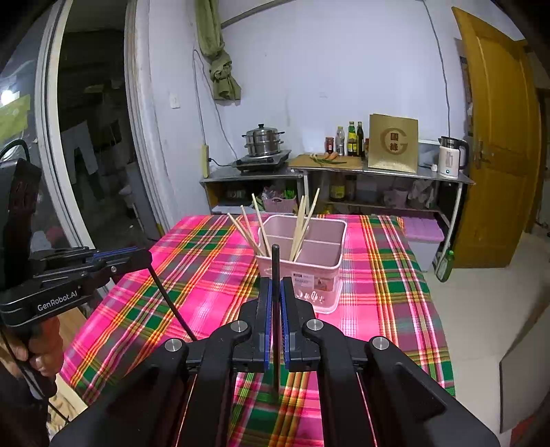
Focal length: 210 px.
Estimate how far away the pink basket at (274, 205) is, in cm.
138.2
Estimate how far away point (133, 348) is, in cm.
30.0
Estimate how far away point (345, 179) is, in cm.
144.9
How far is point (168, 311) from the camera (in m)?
0.387
